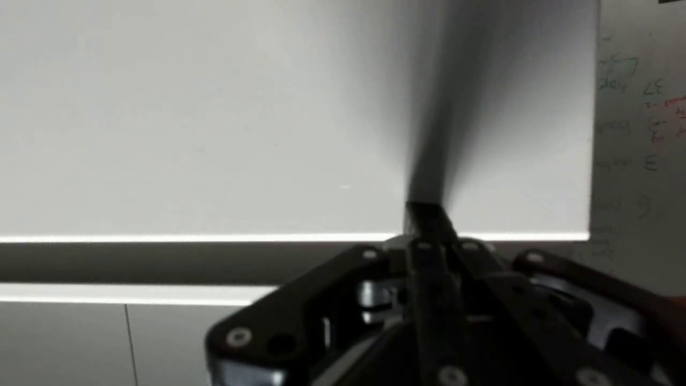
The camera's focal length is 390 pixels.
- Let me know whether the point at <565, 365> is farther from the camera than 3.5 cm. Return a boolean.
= True
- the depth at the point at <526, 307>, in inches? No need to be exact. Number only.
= 4
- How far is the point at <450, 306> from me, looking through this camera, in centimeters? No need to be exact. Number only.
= 9
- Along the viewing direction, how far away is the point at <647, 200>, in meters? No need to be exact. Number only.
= 1.19
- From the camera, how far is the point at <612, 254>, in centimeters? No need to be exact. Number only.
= 123
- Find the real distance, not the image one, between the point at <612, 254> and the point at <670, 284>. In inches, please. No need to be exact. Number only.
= 8
